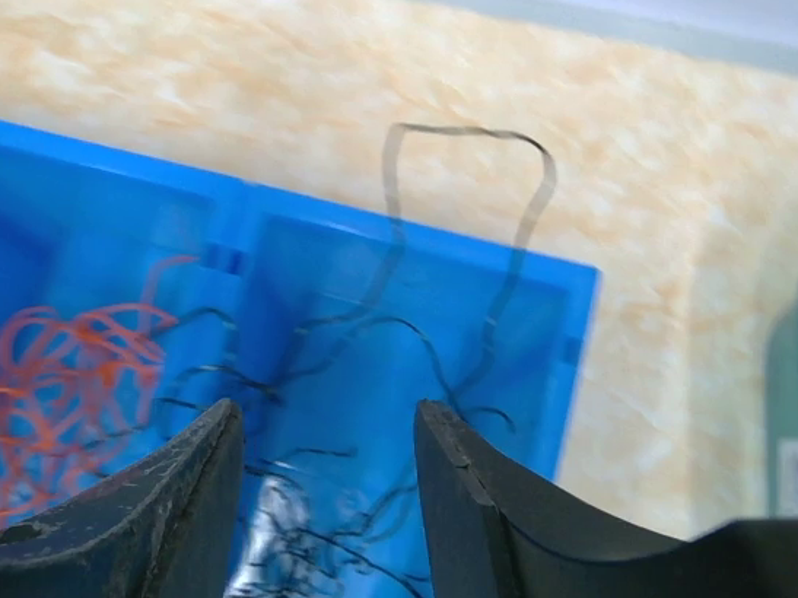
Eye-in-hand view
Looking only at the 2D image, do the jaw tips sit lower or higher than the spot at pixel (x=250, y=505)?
Higher
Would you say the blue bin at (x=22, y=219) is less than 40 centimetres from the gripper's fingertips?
Yes
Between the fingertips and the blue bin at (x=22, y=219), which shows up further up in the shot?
The blue bin at (x=22, y=219)
